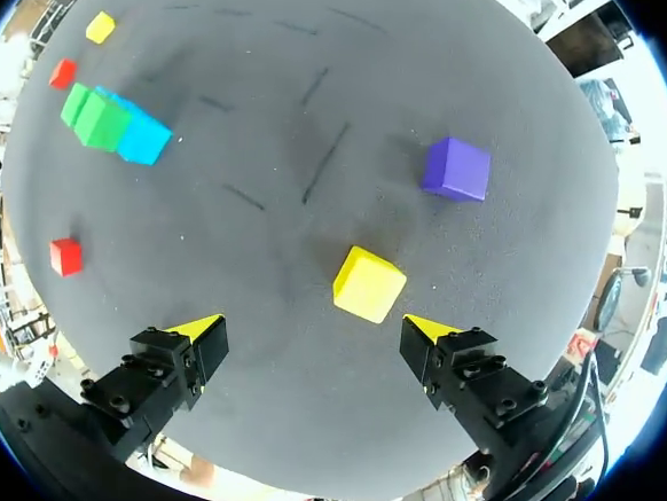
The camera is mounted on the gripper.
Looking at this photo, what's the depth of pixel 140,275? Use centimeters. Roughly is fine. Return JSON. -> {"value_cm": 15}
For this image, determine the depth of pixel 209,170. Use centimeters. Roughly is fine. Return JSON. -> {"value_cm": 14}
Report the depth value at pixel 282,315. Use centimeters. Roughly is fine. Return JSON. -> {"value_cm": 16}
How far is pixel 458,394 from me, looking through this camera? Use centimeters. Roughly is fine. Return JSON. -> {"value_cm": 6}
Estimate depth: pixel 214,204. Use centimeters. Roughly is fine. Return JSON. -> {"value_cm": 14}
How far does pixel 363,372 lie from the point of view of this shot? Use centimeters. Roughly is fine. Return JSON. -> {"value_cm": 17}
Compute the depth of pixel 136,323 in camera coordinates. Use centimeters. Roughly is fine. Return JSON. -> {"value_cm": 16}
